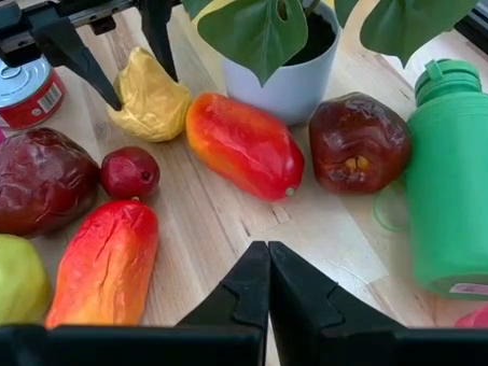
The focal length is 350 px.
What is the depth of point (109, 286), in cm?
21.8
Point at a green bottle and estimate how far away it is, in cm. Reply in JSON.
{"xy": [471, 183], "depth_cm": 22.2}
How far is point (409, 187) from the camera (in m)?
0.258
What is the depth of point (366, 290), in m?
0.254
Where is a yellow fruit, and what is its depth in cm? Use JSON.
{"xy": [150, 99], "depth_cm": 28.4}
